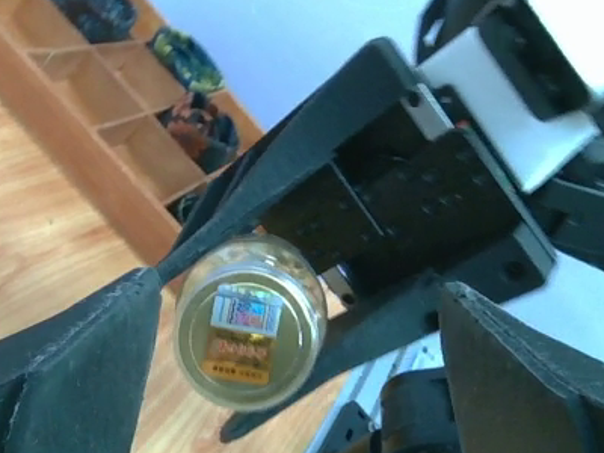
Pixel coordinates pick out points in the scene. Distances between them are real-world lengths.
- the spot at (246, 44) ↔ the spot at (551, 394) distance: 722mm
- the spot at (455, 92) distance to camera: 209mm
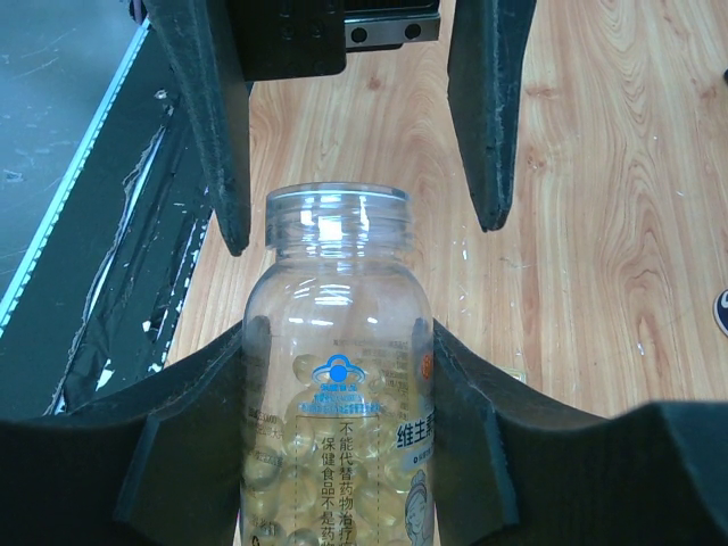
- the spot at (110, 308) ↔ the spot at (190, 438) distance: 286mm
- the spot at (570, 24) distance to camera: 490mm
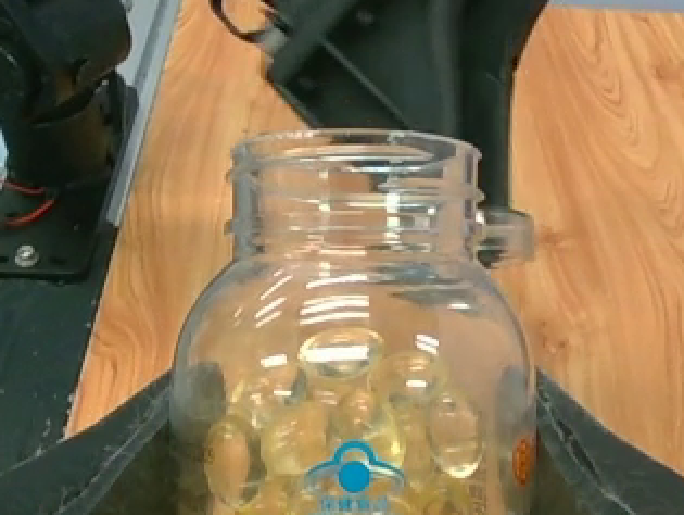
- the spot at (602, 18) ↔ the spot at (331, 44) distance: 577mm
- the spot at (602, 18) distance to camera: 786mm
